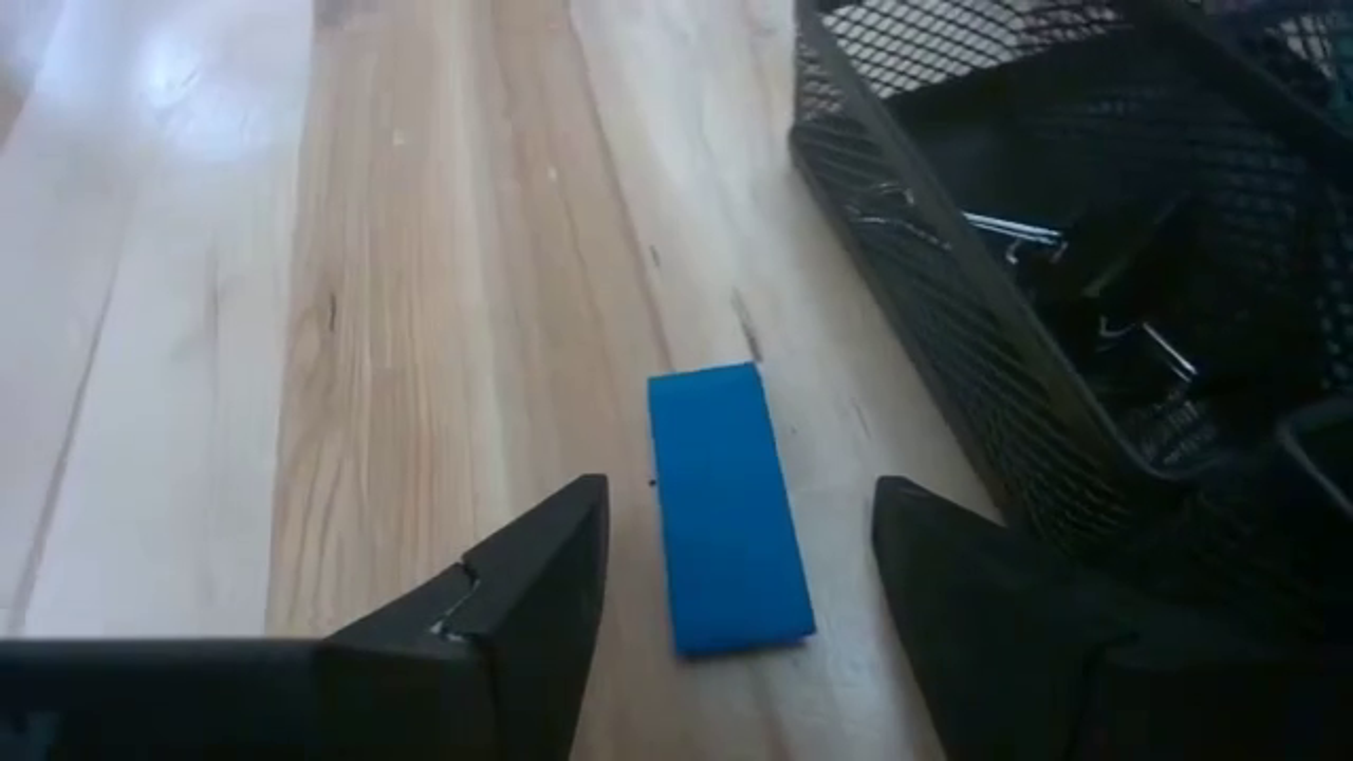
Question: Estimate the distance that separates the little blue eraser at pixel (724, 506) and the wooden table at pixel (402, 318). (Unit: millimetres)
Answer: The little blue eraser and the wooden table are 79 mm apart.

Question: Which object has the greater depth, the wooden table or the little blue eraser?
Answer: For the wooden table versus the little blue eraser, the deeper object is the wooden table.

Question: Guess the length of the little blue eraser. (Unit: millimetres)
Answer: Based on the photo, the length of the little blue eraser is estimated at 46 mm.

